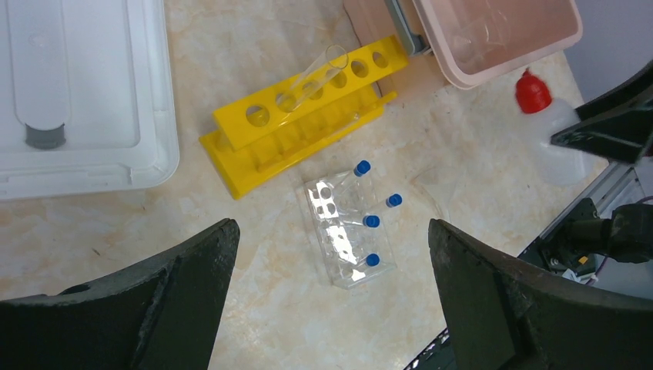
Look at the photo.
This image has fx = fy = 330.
### Measure the gap from the fingertips to the white lid near (85, 62). Roughly is fine. Tell me briefly.
About 0.33m straight-line.

### You're trying to reach the yellow tube rack near (250, 136). Move left or right? Tell me briefly.
Looks like left.

### how far forward must the claw go to be level with the yellow tube rack near (250, 136)
Roughly is fine. Tell me briefly.
0.14m or so.

